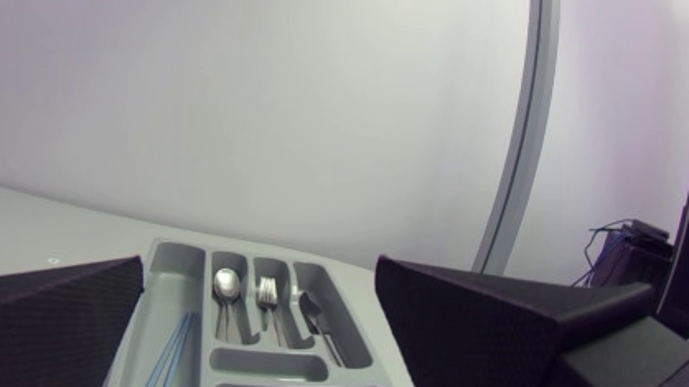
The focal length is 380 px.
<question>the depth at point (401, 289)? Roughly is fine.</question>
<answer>9cm</answer>
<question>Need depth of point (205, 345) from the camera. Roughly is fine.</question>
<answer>34cm</answer>
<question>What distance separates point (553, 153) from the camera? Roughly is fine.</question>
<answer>99cm</answer>
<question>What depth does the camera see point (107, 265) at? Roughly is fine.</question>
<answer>7cm</answer>
